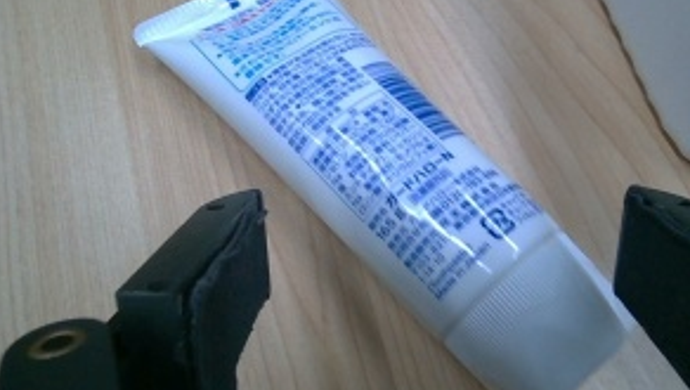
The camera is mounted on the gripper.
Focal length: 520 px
Distance between pixel [216, 332] and pixel [464, 204] please
A: 12 cm
B: 6 cm
Answer: B
Is the distance from the camera to pixel [216, 332] smaller than the distance from the camera to pixel [634, 39]?
A: No
B: Yes
Answer: B
distance pixel [379, 27] and pixel [327, 313]
A: 14 cm
B: 10 cm
C: 7 cm
Answer: B
When you look at this picture and think about how far things are from the camera, which would you say is nearer, pixel [237, 216] or pixel [379, 27]?
A: pixel [237, 216]
B: pixel [379, 27]
Answer: A
